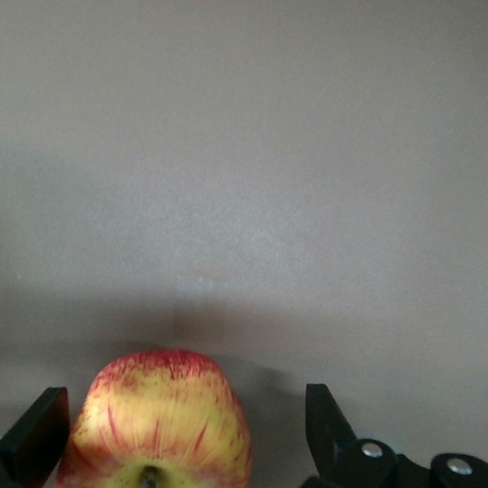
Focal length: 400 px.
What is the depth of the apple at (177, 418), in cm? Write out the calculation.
Real span ≈ 5.9 cm
Edges: (77, 418), (244, 418)
Apparent span = 244 - 77 = 167 px
Distance from the camera = focal length * real span / apparent span = 400 * 5.9 / 167 = 14.1 cm
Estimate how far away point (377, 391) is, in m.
0.188
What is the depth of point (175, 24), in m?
0.197
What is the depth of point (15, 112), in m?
0.191
